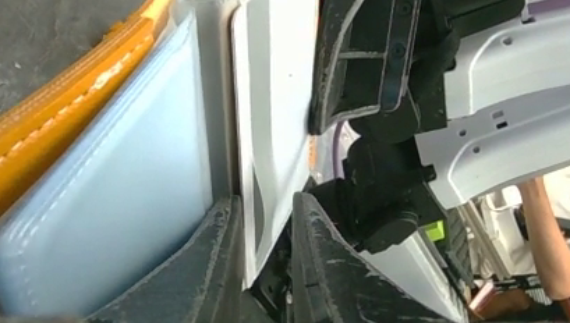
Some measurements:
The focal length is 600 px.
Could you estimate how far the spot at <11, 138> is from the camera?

Around 9.5 cm.

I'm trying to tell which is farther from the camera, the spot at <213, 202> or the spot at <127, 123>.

The spot at <213, 202> sits farther back.

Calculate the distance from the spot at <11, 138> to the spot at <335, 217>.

Looks like 42.8 cm.

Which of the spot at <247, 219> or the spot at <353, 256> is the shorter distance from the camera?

The spot at <353, 256> is closest.

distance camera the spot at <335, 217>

Its depth is about 51.2 cm.

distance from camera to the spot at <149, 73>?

The spot at <149, 73> sits about 11.6 cm away.

